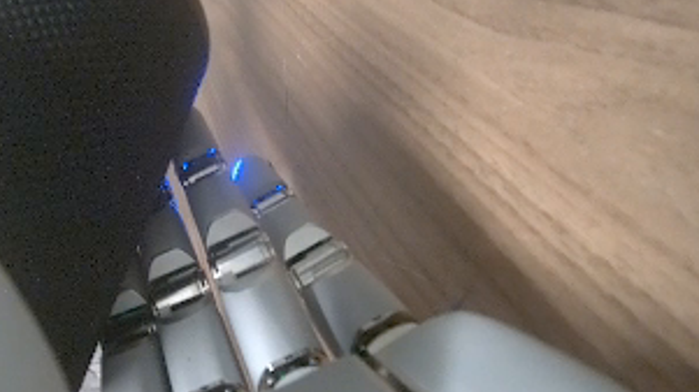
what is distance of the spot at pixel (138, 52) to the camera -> ~10.4 cm.
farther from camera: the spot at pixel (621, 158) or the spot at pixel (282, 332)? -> The spot at pixel (621, 158).
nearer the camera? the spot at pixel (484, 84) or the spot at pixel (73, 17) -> The spot at pixel (73, 17).
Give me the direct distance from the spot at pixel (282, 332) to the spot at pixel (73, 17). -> ~6.9 cm.
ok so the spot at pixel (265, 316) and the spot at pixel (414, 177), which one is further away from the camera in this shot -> The spot at pixel (414, 177).
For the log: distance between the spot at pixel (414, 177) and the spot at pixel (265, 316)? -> ~10.3 cm.
